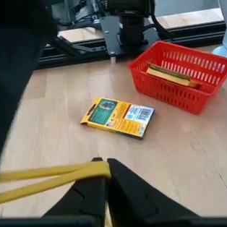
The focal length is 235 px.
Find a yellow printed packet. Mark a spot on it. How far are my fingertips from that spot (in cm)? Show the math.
Where the fingertips would meet: at (107, 169), depth ≈ 10.9 cm
Yellow printed packet: at (118, 116), depth ≈ 40.4 cm
Forward = object depth - fingertip depth = 40.4 - 10.9 = 29.5 cm
Right of the fingertips ≈ 4.8 cm
Down from the fingertips ≈ -4.1 cm
Distance = √(forward² + right² + down²) = √(29.5² + 4.8² + (-4.1)²) = 30.2 cm
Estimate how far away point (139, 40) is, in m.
0.526
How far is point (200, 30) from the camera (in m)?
0.557
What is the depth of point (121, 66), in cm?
52.7
